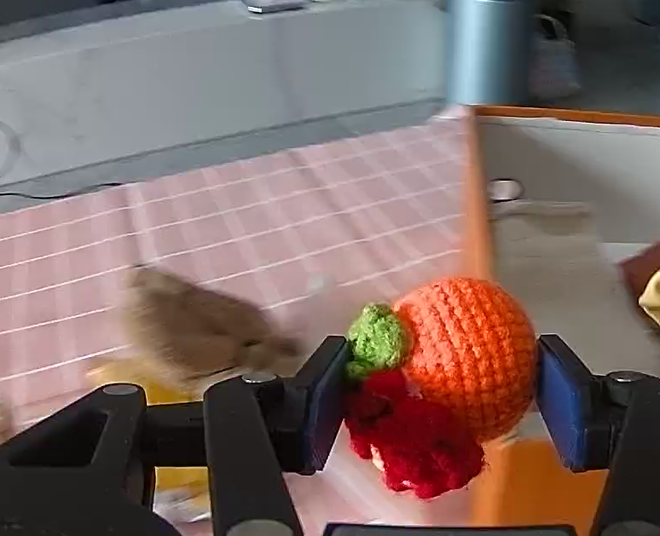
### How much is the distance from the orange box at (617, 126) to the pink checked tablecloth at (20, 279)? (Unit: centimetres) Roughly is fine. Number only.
48

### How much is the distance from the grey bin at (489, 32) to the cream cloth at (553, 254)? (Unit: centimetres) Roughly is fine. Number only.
128

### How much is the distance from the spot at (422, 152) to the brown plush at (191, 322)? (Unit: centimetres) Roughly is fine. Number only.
38

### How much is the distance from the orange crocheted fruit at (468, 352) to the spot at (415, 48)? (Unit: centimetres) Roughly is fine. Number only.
166

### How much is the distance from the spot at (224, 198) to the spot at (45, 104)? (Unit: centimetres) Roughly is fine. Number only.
107

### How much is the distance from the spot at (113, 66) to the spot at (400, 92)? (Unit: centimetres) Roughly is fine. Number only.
79

